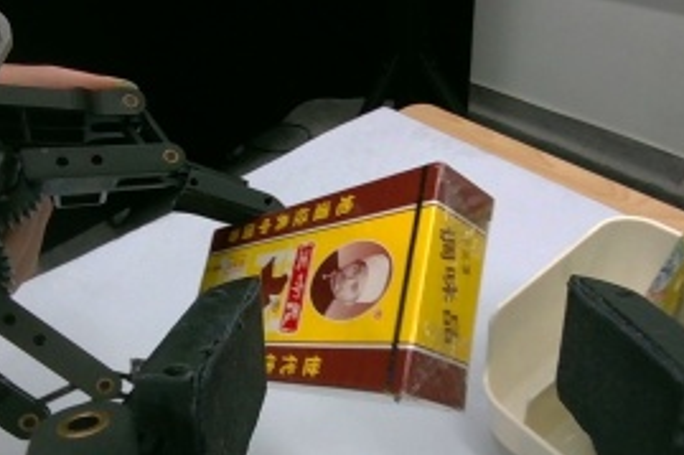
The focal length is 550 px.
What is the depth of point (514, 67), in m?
1.676
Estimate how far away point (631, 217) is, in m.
0.332
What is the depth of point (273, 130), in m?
1.764
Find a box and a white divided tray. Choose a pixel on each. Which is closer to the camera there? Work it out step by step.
Box: at (367, 255), depth ≈ 14.6 cm
White divided tray: at (621, 250), depth ≈ 34.1 cm
Compare the depths: 14.6 < 34.1
Answer: box
